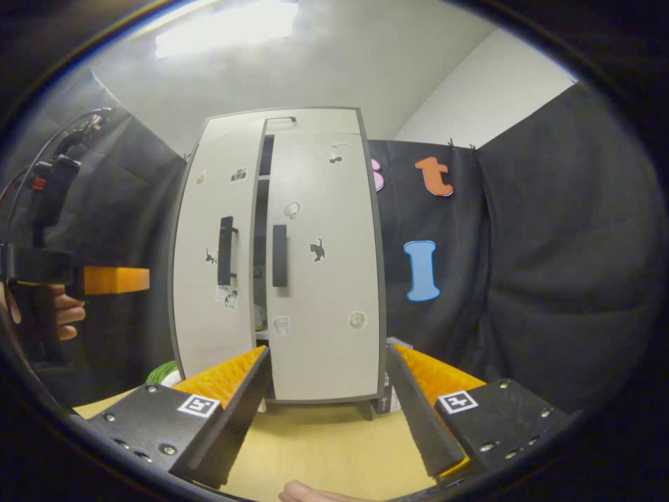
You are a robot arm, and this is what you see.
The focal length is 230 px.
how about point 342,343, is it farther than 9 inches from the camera yes
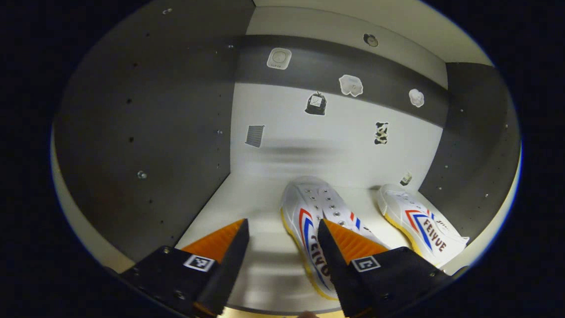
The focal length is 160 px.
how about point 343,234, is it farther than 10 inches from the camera no
